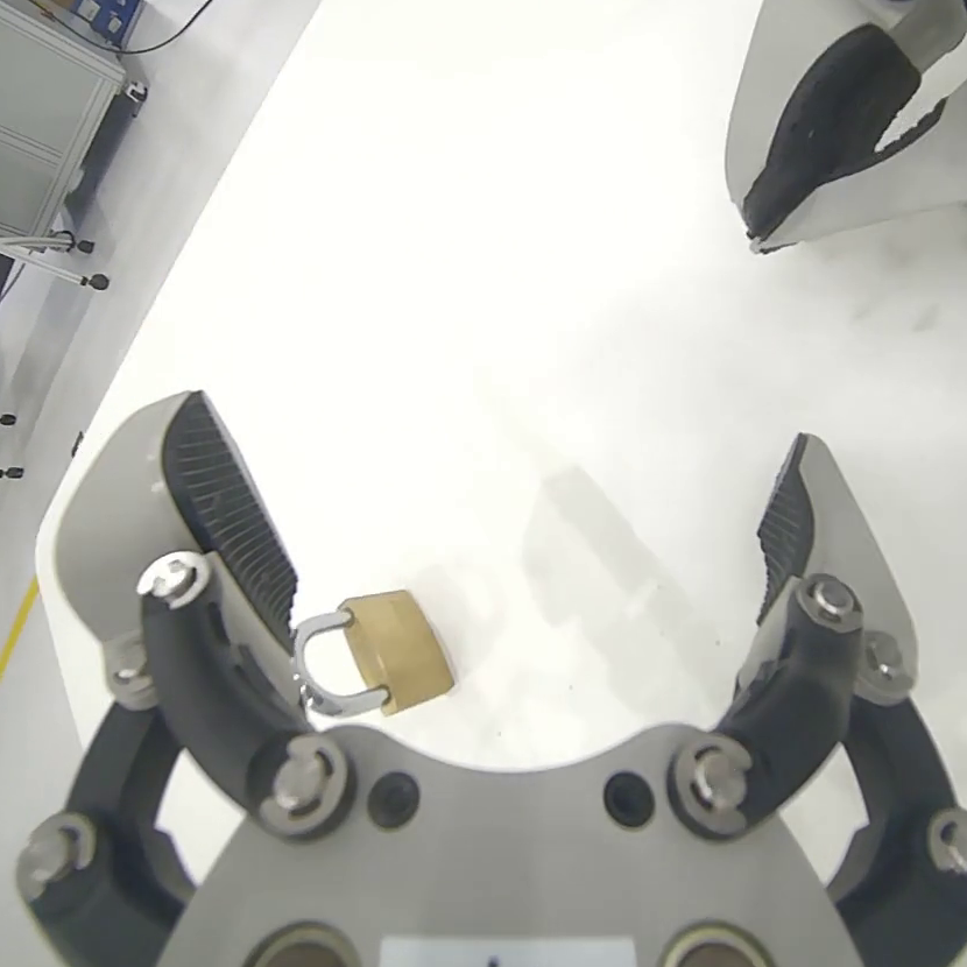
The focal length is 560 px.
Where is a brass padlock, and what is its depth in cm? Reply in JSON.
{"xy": [394, 647], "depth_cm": 20.8}
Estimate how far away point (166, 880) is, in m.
0.064
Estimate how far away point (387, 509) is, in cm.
25.0
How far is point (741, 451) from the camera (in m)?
0.176
